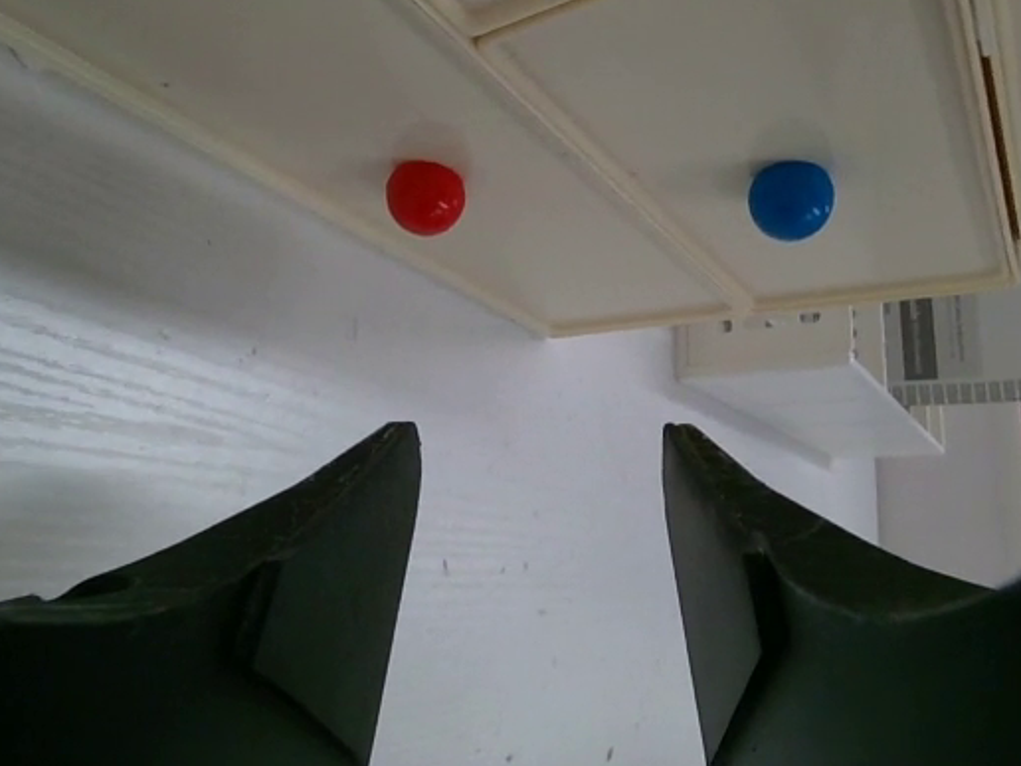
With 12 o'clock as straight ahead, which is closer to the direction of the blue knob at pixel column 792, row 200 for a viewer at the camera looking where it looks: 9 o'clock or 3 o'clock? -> 3 o'clock
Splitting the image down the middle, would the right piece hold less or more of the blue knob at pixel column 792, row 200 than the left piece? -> more
